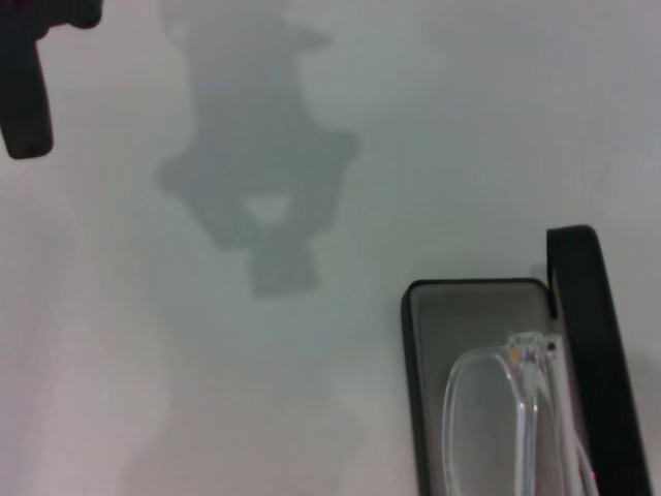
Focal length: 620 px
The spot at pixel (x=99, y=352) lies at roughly 0.26 metres from the camera.
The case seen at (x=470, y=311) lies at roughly 0.28 metres from the camera.
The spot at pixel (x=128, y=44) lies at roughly 0.31 metres from the camera.
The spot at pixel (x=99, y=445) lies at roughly 0.25 metres from the camera.
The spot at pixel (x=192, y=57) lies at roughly 0.32 metres from the camera.
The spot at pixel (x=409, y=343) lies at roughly 0.27 metres from the camera.
